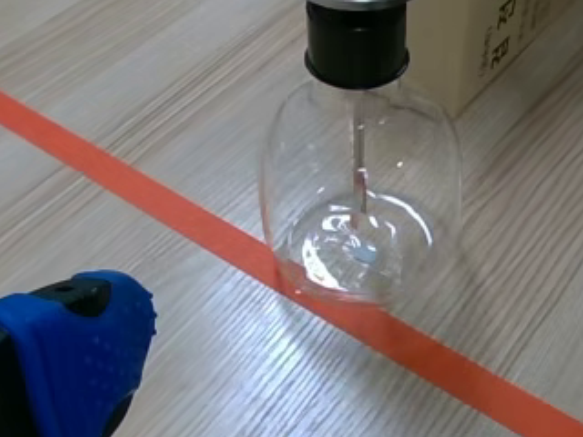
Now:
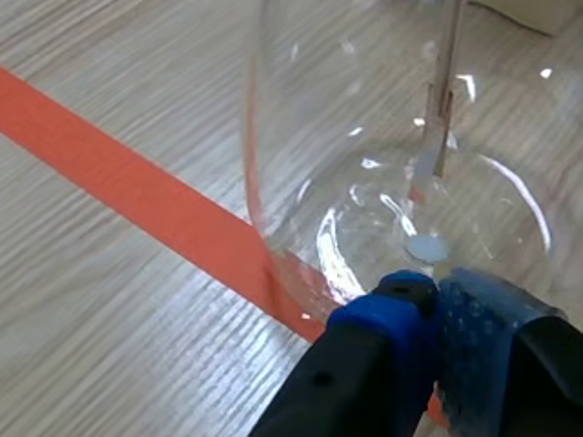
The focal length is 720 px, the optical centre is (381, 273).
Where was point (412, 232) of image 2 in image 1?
[357, 244]
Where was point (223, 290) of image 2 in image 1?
[251, 280]
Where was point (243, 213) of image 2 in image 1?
[262, 238]
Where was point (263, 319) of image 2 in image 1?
[273, 294]
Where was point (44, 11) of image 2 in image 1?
[137, 120]
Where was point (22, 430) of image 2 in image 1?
[151, 353]
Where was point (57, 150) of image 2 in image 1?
[154, 206]
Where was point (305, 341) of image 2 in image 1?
[296, 305]
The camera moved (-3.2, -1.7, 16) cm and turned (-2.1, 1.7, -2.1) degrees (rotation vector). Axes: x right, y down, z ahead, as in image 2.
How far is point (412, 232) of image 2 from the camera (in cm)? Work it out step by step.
In image 1: (357, 244)
Lens distortion: small
With the camera's turn undone = (357, 244) rotated by (2.1, -1.7, 2.1) degrees = (337, 216)
Disparity in x = 337 - 412 = -75 px
Pixels from centre = 337 - 381 = -44 px
Depth = (focal length * move right - pixels from centre * move ahead) / disparity = (720 * (-3.2) - (-44) * 16) / (-75) = (-2304 - (-704)) / (-75) = -1600 / (-75) = 21.3 cm
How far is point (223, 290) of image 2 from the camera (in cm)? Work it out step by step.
In image 1: (251, 280)
Lens distortion: small
With the camera's turn undone = (251, 280) rotated by (2.1, -1.7, 2.1) degrees = (229, 248)
Disparity in y = 248 - 290 = -42 px
Pixels from centre = 248 - 273 = -25 px
Depth = (focal length * move down - pixels from centre * move ahead) / disparity = (720 * (-1.7) - (-25) * 16) / (-42) = (-1224 - (-400)) / (-42) = -824 / (-42) = 19.6 cm
